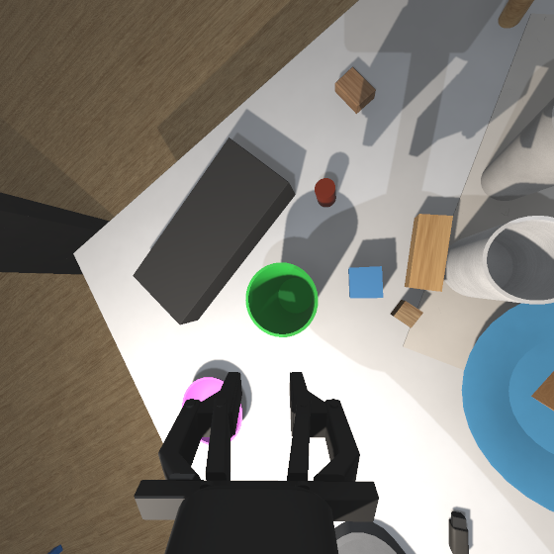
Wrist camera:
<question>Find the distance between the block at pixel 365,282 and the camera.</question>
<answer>approx. 26.9 centimeters</answer>
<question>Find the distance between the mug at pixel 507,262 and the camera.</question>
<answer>approx. 25.9 centimeters</answer>
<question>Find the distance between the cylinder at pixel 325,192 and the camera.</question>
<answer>approx. 28.2 centimeters</answer>
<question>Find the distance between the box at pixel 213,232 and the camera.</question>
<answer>approx. 30.9 centimeters</answer>
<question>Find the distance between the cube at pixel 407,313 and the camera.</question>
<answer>approx. 26.8 centimeters</answer>
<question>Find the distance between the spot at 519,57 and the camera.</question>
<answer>approx. 26.3 centimeters</answer>
